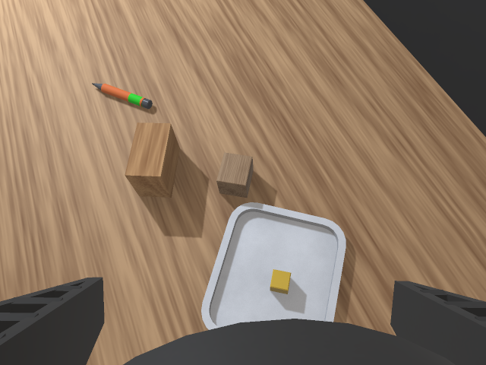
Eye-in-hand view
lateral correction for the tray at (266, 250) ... right
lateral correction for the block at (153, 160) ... left
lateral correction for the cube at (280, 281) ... right
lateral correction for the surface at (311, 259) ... right
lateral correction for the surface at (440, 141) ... right
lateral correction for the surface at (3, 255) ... left
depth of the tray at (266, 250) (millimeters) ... 427
